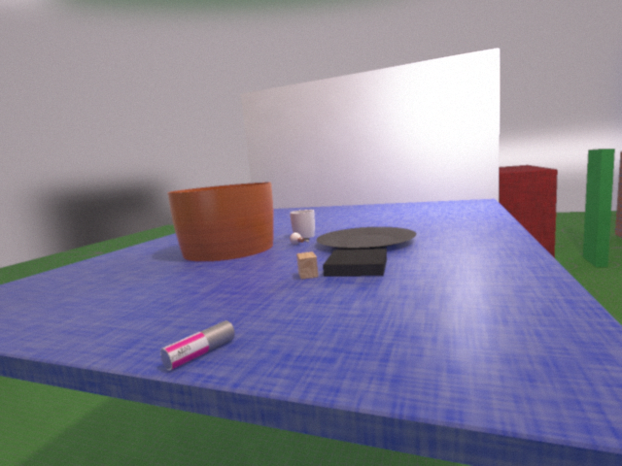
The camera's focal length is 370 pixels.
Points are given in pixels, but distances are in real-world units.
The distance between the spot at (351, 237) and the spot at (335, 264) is 10.9 inches.
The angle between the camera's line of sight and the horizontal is 10°.
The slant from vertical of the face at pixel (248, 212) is 3°.
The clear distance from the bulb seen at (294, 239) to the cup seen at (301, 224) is 1.8 inches.
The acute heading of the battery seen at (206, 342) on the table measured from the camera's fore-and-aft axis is 43°.
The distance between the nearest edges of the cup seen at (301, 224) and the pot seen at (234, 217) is 2.0 inches.
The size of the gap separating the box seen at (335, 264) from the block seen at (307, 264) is 0.3 inches.
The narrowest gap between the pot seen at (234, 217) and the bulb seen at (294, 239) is 1.5 inches.
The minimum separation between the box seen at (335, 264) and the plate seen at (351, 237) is 1.6 inches.
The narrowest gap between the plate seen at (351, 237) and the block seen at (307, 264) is 4.5 inches.
